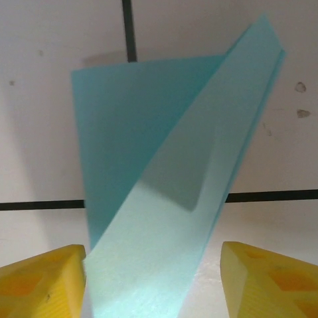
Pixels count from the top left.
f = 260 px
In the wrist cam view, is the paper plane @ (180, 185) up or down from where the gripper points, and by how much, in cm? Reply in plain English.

In the tool frame, the paper plane @ (180, 185)'s up/down displacement from the approach line is 1.6 cm up.

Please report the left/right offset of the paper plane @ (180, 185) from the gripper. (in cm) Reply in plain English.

Compared with the fingertips, the paper plane @ (180, 185) sits off to the side by 1.2 cm right.

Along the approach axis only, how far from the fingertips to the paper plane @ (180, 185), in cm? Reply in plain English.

Measured along the approach axis, the fingertips are short of the paper plane @ (180, 185) by 2.3 cm.

